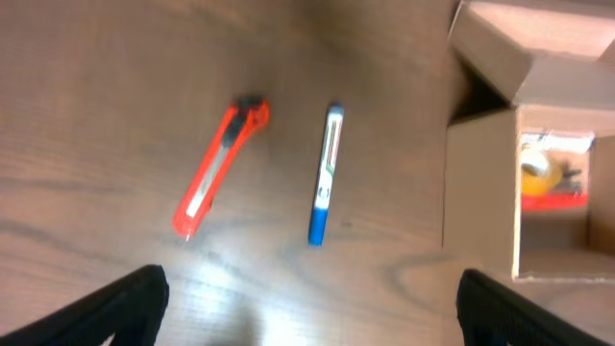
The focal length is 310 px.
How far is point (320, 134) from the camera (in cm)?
32.1
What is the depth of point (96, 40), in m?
0.287
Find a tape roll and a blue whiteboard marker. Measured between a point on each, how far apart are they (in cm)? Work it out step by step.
Tape roll: at (541, 168), depth ≈ 33.1 cm
Blue whiteboard marker: at (336, 111), depth ≈ 31.5 cm
Difference in the image plane ≈ 22.8 cm
Depth difference = 33.1 − 31.5 = 1.6 cm
Distance = √(difference in the image plane² + depth difference²) = √(22.8² + 1.6²) = 22.9 cm
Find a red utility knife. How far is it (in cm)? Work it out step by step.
Pixel: (246, 116)
Edge pixels: (174, 227), (260, 96)
Apparent size = √((260 − 174)² + (227 − 96)²) = 157 px
Physical size ≈ 15.1 cm
Distance = focal length × physical size / apparent size = 310 × 15.1 / 157 = 29.8 cm
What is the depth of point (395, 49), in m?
0.331
